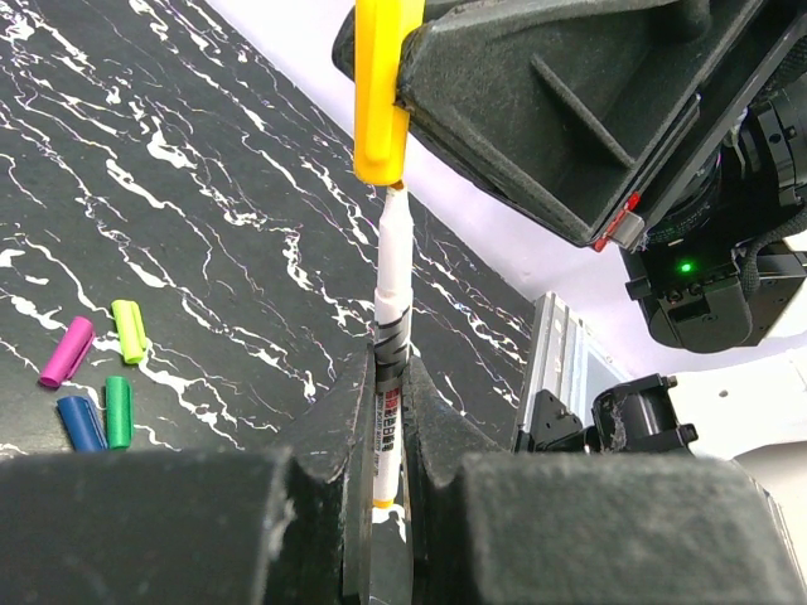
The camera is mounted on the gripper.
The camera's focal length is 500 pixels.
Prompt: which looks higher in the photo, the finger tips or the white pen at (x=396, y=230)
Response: The white pen at (x=396, y=230)

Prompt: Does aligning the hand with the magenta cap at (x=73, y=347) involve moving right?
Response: Nope

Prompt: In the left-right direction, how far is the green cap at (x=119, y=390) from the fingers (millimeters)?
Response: 156 millimeters left

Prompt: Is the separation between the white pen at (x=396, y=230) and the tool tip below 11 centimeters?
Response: Yep

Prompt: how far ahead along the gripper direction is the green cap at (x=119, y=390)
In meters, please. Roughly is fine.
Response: 0.06 meters

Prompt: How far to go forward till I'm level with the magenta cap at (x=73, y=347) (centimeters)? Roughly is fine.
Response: 8 centimeters

